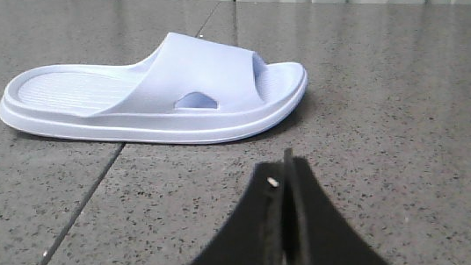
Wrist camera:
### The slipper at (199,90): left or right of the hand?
left

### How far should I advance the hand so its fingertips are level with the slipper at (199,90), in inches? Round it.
8

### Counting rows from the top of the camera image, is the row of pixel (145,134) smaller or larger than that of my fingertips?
smaller

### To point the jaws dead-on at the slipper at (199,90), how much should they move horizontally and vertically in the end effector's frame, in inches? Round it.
left 2 and down 2

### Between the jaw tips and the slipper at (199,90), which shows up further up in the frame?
the slipper at (199,90)

